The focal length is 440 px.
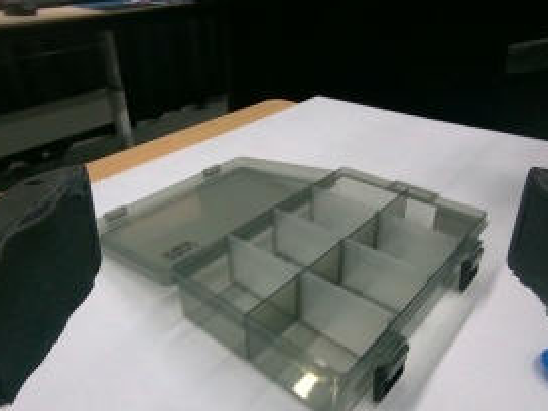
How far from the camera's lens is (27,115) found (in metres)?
1.65

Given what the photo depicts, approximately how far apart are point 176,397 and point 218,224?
17.1 centimetres

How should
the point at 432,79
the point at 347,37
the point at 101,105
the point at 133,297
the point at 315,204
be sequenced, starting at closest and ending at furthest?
the point at 133,297 → the point at 315,204 → the point at 432,79 → the point at 347,37 → the point at 101,105

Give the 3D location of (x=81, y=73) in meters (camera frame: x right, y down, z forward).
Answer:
(-0.890, -0.611, 1.999)

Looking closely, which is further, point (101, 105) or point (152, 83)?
point (152, 83)

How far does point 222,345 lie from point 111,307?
87mm

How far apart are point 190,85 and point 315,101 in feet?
7.00

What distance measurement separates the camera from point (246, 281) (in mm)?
305

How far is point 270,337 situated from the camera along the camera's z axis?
22.4 cm

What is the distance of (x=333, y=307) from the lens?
10.15 inches

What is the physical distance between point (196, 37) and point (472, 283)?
2.60 meters

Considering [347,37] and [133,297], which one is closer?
[133,297]

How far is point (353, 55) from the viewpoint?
1.17m

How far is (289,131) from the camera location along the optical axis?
600mm

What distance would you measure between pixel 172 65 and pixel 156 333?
2.51m

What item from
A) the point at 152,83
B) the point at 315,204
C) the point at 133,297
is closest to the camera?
the point at 133,297

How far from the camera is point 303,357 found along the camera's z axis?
212 mm

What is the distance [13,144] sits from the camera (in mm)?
1641

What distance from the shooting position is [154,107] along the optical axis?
2.56 m

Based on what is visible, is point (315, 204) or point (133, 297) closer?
point (133, 297)

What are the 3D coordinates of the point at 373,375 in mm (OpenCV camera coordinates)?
(51, 87, 223)

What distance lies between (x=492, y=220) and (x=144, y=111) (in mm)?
2396

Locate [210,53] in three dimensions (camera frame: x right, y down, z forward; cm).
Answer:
(-39.9, -95.8, 272.7)
